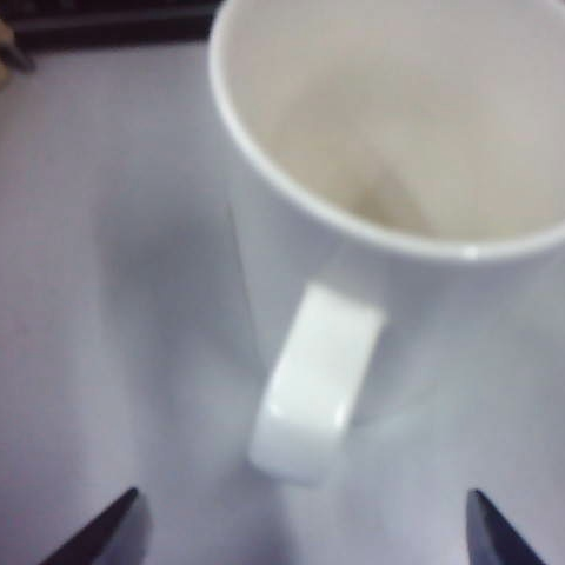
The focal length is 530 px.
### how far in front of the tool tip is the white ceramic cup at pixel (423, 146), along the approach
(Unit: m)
I'd say 0.092 m.

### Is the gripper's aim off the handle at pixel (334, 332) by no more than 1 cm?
No.

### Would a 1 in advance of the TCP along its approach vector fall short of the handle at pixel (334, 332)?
No.

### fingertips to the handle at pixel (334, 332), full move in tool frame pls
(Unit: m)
Move 0.005 m right, 0.025 m up and 0.015 m forward.

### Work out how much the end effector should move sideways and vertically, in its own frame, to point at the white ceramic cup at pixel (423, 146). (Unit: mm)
Go 28 mm right and 39 mm up.

